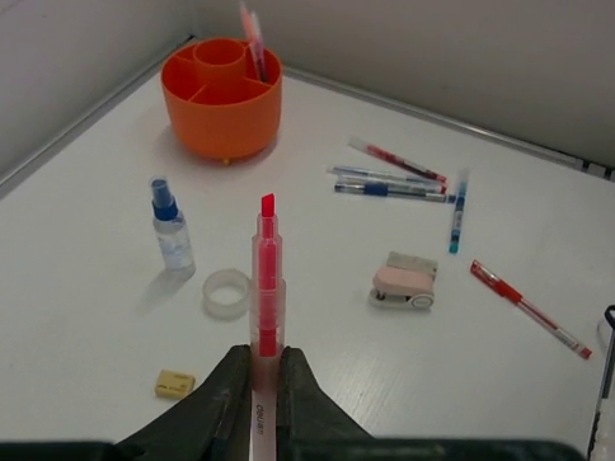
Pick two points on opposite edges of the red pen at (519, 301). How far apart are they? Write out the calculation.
Physical span ≈ 14.6 cm
Opposite edges: (472, 265), (590, 355)
Span in pixels = √((590 - 472)² + (355 - 265)²) = 148 px
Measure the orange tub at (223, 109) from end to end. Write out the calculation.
Physical span ≈ 14.3 cm
Opposite edges: (221, 38), (221, 159)
Span in pixels = 159 - 38 = 121 px
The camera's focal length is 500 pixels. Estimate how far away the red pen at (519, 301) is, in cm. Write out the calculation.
Distance from the camera = focal length × physical span / span in pixels = 500 × 14.6 / 148 = 49.3 cm
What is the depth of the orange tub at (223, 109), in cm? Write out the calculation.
Distance from the camera = focal length × physical span / span in pixels = 500 × 14.3 / 121 = 59.1 cm
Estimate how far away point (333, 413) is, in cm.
9.4
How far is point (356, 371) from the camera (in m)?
0.479
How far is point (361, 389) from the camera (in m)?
0.468
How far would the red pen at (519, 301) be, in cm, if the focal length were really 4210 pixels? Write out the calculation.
Distance from the camera = focal length × physical span / span in pixels = 4210 × 14.6 / 148 = 415.3 cm
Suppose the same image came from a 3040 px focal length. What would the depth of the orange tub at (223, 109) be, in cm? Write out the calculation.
Distance from the camera = focal length × physical span / span in pixels = 3040 × 14.3 / 121 = 359.3 cm
